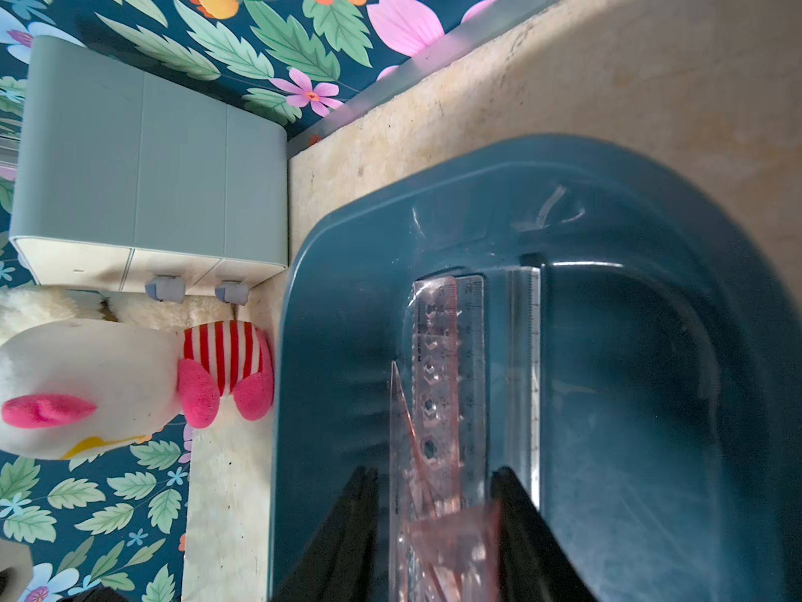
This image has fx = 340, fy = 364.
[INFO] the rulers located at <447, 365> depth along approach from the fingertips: 70 mm
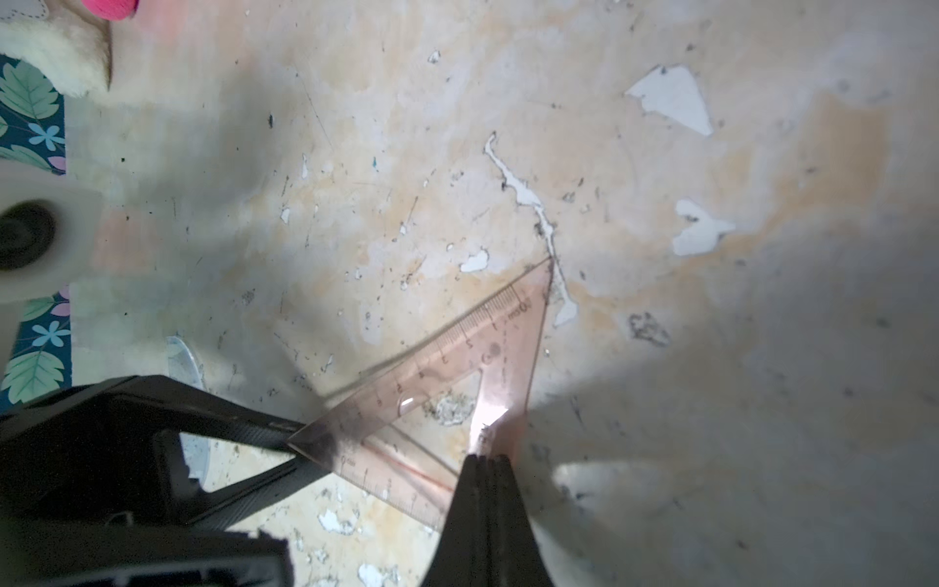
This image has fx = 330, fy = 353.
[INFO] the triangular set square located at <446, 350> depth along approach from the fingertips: 22 mm
